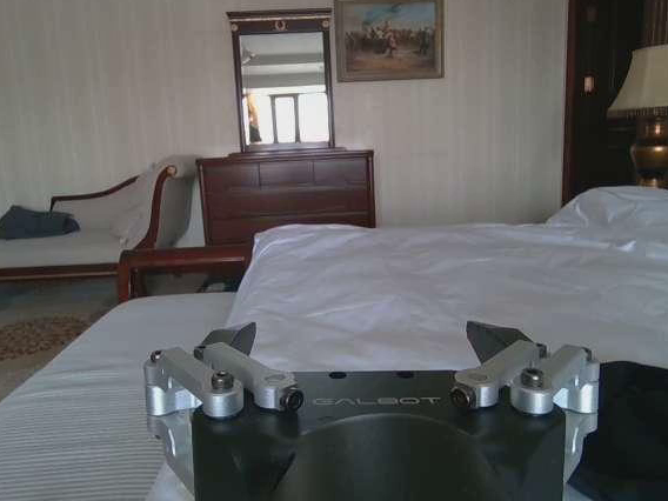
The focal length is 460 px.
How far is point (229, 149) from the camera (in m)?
3.39
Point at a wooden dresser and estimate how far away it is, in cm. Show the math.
Pixel: (253, 192)
Edges: (202, 202), (373, 183)
Size in pixels = sqrt((373 - 202)**2 + (202 - 183)**2) = 172 px
Physical size ~ 111.2 cm
Depth = focal length * physical size / size in pixels = 460 * 111.2 / 172 = 297.4 cm
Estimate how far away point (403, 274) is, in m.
0.99
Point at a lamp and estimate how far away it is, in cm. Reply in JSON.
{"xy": [660, 89], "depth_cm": 215.4}
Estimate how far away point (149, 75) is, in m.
3.27
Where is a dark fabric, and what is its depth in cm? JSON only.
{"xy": [20, 224], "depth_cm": 302.8}
